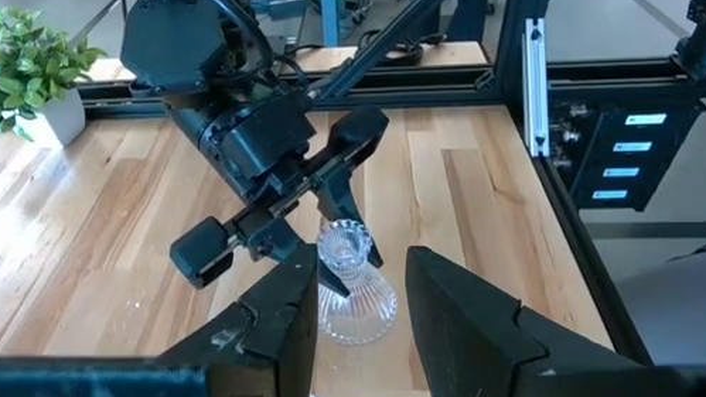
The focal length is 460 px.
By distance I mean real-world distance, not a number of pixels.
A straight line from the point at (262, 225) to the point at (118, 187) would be 11.5 inches long.
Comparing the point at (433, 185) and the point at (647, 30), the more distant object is the point at (647, 30).
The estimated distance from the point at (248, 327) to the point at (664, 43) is 119.1 inches.
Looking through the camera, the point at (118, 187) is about 20.1 inches away.
